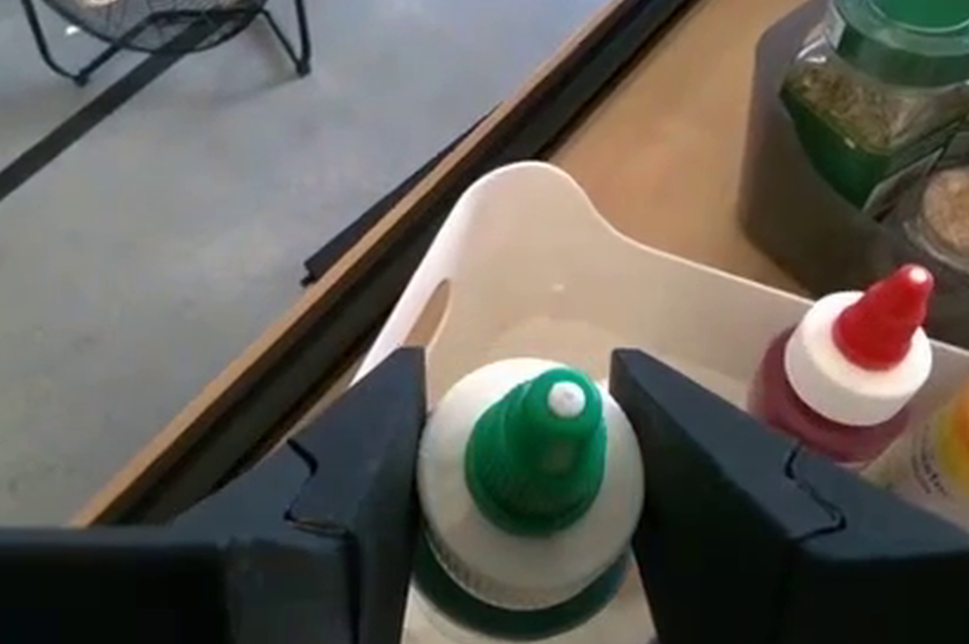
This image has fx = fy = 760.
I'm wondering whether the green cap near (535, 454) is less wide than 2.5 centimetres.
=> Yes.
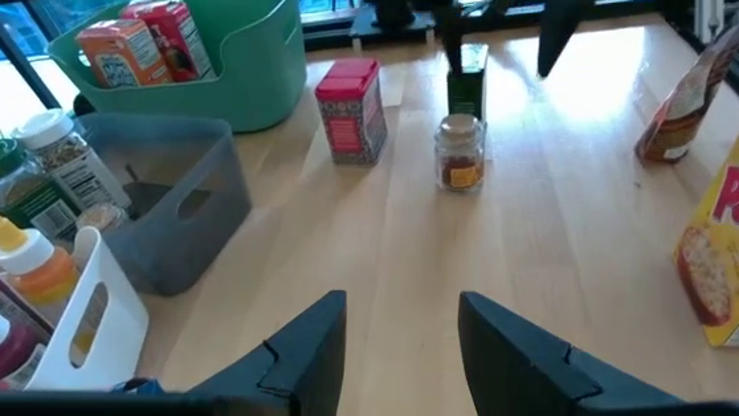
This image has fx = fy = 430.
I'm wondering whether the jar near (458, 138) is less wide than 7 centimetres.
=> Yes.
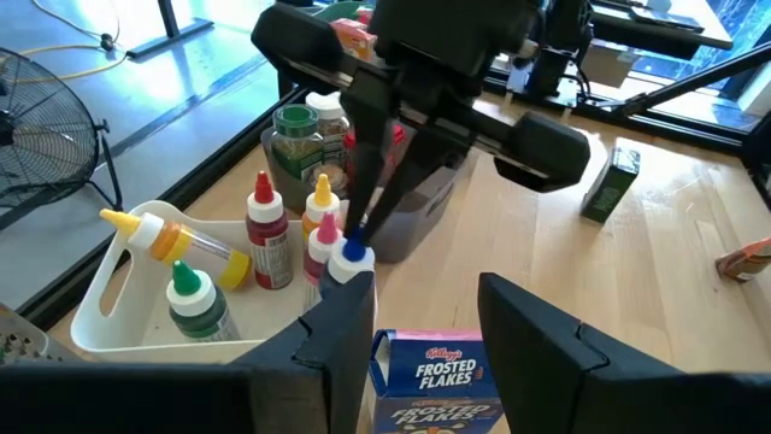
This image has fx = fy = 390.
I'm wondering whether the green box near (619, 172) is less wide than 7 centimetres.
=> Yes.
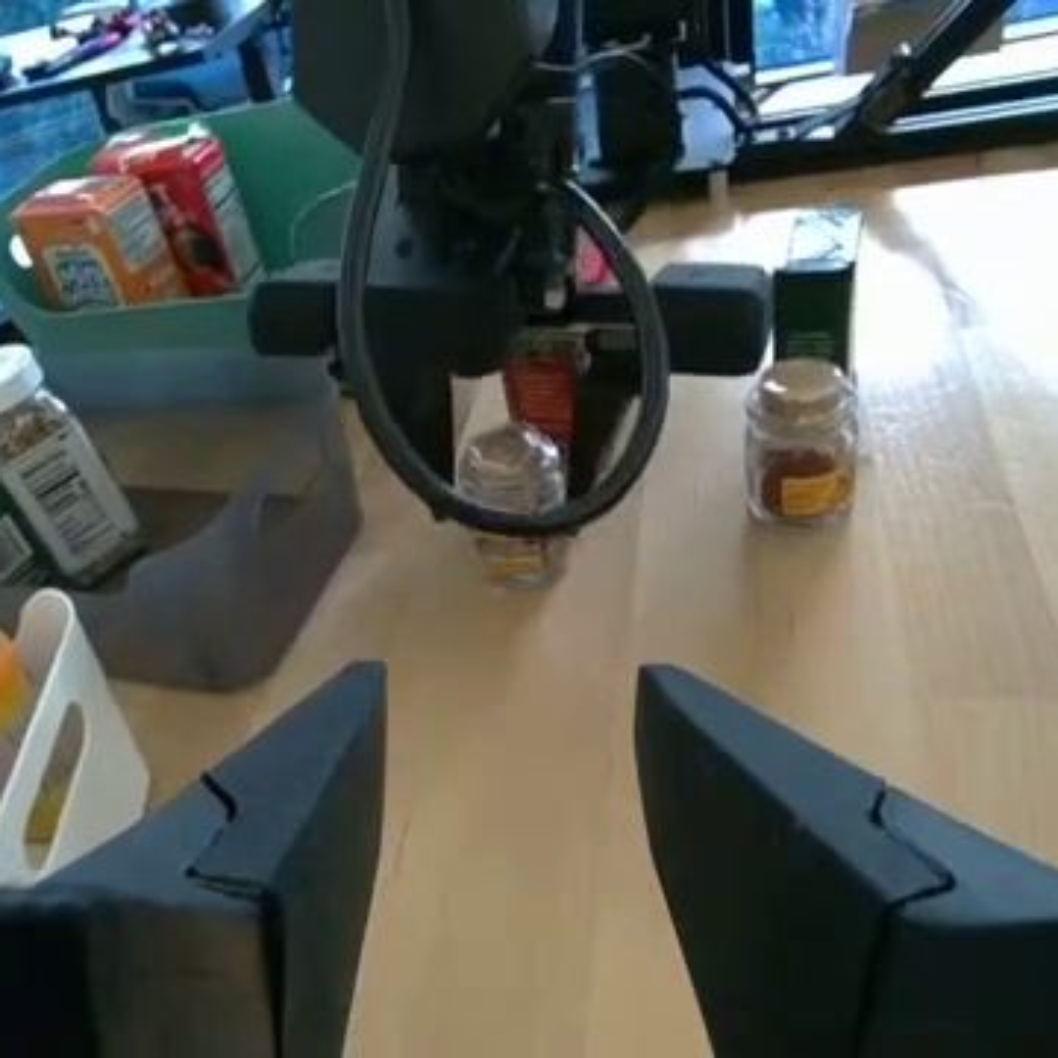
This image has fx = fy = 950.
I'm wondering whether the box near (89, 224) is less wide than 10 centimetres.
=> Yes.
